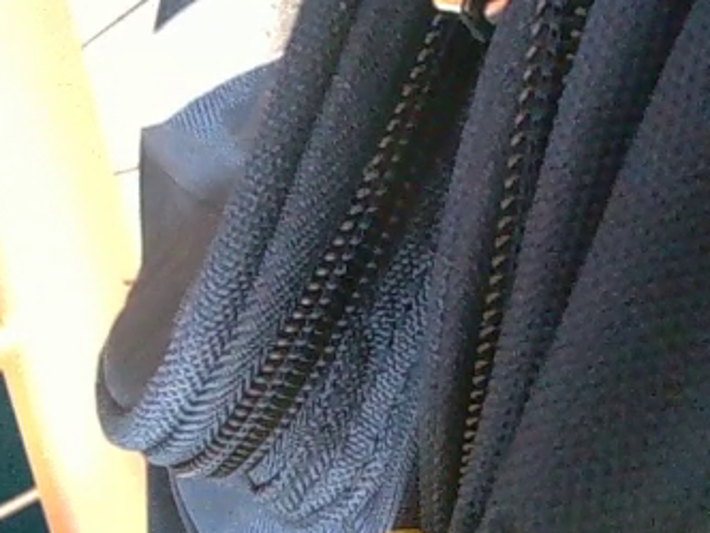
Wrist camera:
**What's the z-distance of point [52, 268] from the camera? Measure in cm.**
72.3 cm

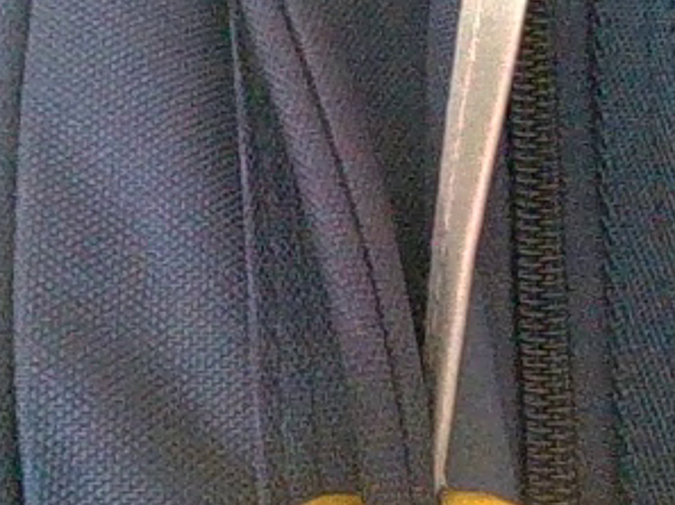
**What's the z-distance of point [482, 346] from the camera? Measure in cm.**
9.9 cm

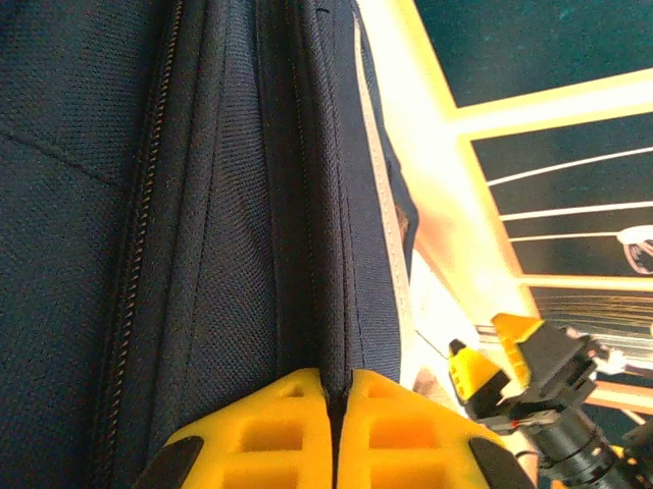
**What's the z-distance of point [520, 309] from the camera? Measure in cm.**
73.1 cm

